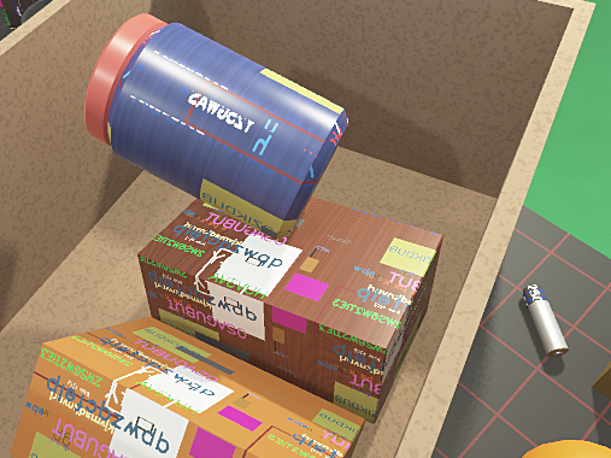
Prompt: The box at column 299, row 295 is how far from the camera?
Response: roughly 32.0cm

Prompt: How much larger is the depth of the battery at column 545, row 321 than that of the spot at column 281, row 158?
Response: roughly 10.5cm

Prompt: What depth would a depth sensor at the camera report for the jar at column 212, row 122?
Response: roughly 29.9cm

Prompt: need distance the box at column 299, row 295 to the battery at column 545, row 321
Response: roughly 18.7cm

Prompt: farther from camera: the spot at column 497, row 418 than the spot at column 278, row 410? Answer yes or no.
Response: yes

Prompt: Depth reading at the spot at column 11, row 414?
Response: roughly 36.9cm

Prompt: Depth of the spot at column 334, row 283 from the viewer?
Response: roughly 32.7cm

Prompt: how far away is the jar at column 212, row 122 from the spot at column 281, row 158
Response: roughly 4.0cm

